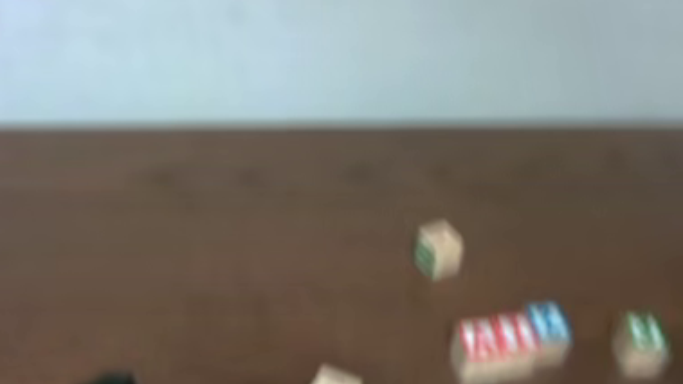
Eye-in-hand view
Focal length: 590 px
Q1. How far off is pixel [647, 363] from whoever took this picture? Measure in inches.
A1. Approximately 17.4 in

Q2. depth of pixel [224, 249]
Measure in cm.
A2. Approximately 52.5 cm

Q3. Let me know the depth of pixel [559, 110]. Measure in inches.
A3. Approximately 30.9 in

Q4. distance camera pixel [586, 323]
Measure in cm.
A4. Approximately 48.1 cm

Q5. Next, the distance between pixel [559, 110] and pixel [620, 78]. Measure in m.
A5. Approximately 0.094 m

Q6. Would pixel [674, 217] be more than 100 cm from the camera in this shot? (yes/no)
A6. No

